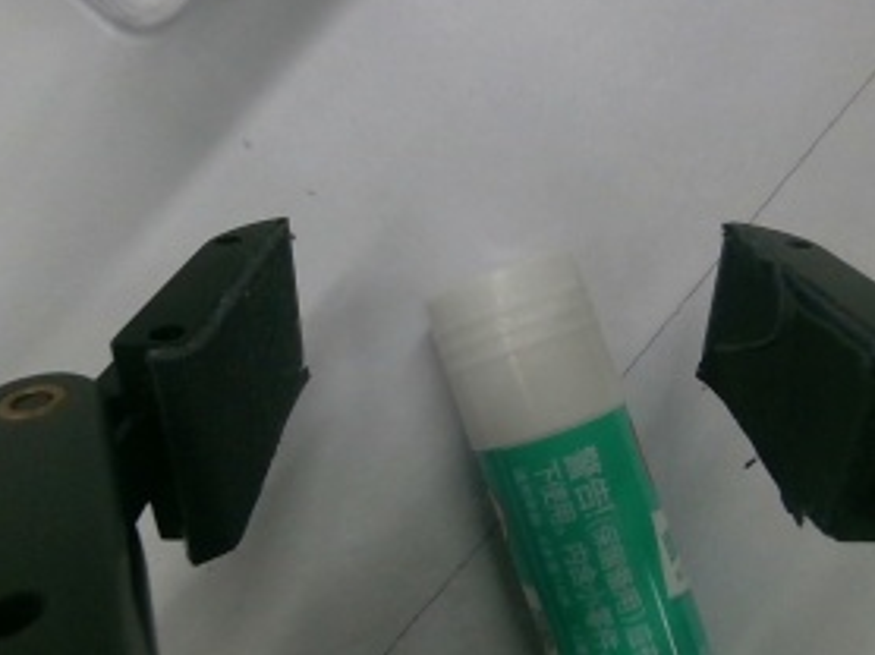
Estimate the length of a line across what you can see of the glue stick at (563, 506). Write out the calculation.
Actual size: about 2.4 cm
Opposite edges: (501, 528), (650, 477)
Size in pixels = sqrt((650 - 501)^2 + (528 - 477)^2) = 157 px
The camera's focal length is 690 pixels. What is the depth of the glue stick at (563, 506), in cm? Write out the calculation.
Depth = focal length * actual size / size in pixels = 690 * 2.4 / 157 = 10.5 cm
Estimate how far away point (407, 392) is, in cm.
12.3
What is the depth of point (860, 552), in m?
0.124
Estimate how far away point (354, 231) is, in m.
0.125
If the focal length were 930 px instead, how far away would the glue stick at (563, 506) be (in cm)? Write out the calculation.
Depth = focal length * actual size / size in pixels = 930 * 2.4 / 157 = 14.2 cm
